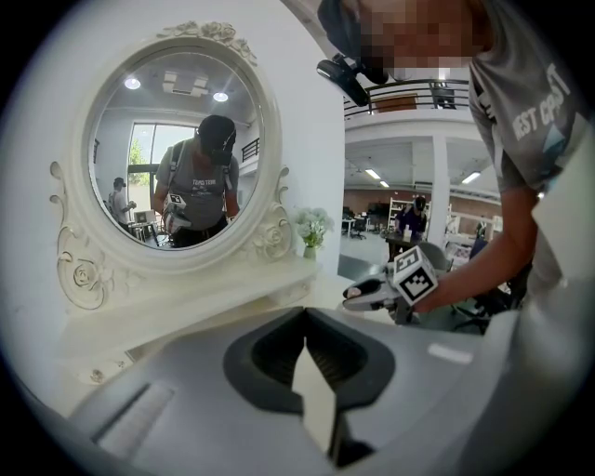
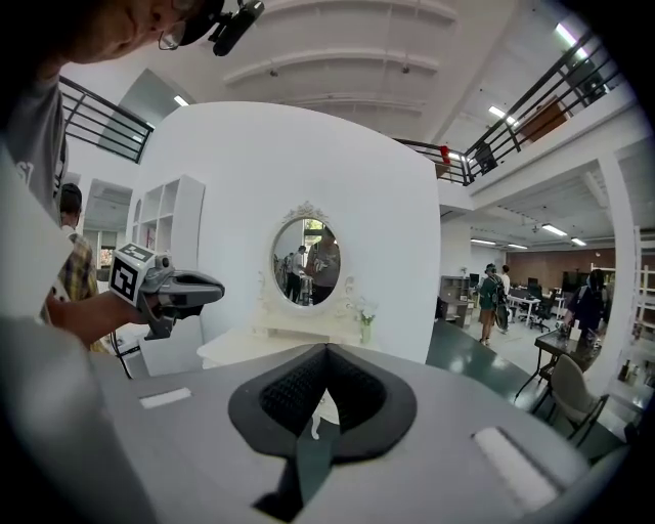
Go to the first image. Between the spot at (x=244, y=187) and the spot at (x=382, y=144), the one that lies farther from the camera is the spot at (x=382, y=144).
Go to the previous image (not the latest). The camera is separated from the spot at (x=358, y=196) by 5.1 meters.
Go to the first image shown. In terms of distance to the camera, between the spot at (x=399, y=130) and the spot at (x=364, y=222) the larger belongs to the spot at (x=364, y=222).
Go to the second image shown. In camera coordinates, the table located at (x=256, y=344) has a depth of 0.8 meters.
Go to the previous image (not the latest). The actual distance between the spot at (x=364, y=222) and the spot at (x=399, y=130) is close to 3.7 meters.
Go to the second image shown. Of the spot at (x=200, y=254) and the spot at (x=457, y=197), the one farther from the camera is the spot at (x=457, y=197).
